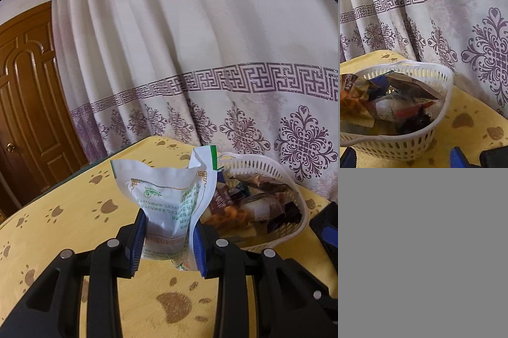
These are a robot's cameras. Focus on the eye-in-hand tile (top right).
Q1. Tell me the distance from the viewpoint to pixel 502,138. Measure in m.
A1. Approx. 0.188 m

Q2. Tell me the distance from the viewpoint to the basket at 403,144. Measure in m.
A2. Approx. 0.144 m

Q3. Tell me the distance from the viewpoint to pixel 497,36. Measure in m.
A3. Approx. 0.215 m

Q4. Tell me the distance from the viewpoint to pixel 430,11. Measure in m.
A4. Approx. 0.270 m

